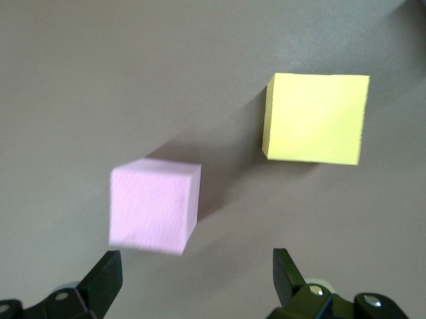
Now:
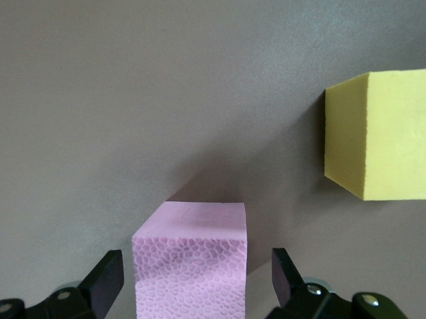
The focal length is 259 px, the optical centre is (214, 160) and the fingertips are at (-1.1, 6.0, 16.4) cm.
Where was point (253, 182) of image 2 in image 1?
[210, 149]
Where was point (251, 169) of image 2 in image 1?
[210, 138]
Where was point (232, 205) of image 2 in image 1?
[191, 165]
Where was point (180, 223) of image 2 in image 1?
[148, 168]
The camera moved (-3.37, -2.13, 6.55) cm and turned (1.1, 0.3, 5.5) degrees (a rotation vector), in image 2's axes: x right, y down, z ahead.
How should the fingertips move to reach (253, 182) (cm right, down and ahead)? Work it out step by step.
Same point in image 1: (210, 149)
Lens distortion: small
Without the rotation = (210, 149) rotated by (-1.1, -0.3, -5.5) degrees = (208, 154)
Parallax in x = 208 - 253 = -45 px
Pixels from centre = 208 - 214 = -6 px
Depth = (focal length × move right - pixels from centre × move ahead) / parallax = (259 × (-3.37) - (-6) × 6.55) / (-45) = (-872.83 - (-39.3)) / (-45) = -833.53 / (-45) = 18.5 cm
Right of the camera = (x - centre x) × depth / focal length = (253 - 214) × 18.5 / 259 = 2.8 cm
Down from the camera = (y - centre y) × depth / focal length = (182 - 160) × 18.5 / 259 = 1.6 cm
Offset = (right, down, depth) - fingertips = (2.8, 1.6, 18.5) - (-1.1, 6.0, 16.4) = (3.9, -4.4, 2.1) cm
Between the fingers? no
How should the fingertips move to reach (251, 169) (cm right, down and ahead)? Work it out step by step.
Same point in image 1: (210, 138)
Lens distortion: small
Without the rotation = (210, 138) rotated by (-1.1, -0.3, -5.5) degrees = (207, 144)
Parallax in x = 207 - 251 = -44 px
Pixels from centre = 207 - 214 = -7 px
Depth = (focal length × move right - pixels from centre × move ahead) / parallax = (259 × (-3.37) - (-7) × 6.55) / (-44) = (-872.83 - (-45.85)) / (-44) = -826.98 / (-44) = 18.8 cm
Right of the camera = (x - centre x) × depth / focal length = (251 - 214) × 18.8 / 259 = 2.7 cm
Down from the camera = (y - centre y) × depth / focal length = (169 - 160) × 18.8 / 259 = 0.7 cm
Offset = (right, down, depth) - fingertips = (2.7, 0.7, 18.8) - (-1.1, 6.0, 16.4) = (3.8, -5.3, 2.4) cm
Between the fingers? no
